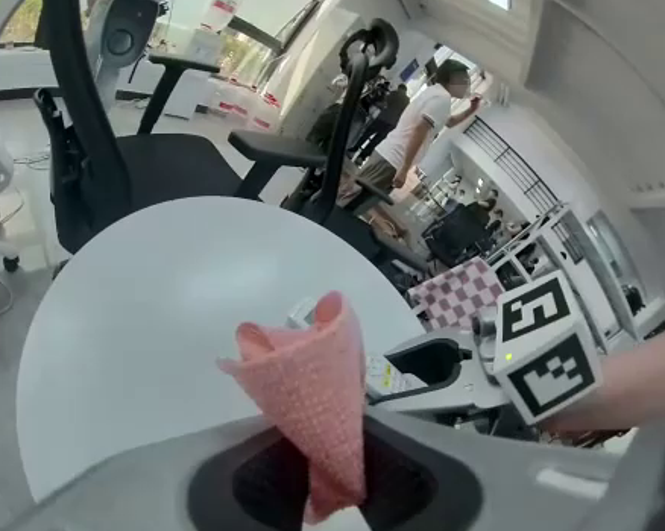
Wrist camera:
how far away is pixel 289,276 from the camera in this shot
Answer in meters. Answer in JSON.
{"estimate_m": 0.269}
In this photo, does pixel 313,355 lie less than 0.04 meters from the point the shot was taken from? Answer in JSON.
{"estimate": false}
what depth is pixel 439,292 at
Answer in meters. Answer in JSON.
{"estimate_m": 1.417}
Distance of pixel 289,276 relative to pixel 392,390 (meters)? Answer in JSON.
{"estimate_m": 0.170}
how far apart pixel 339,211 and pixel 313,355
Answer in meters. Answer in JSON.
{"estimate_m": 1.083}
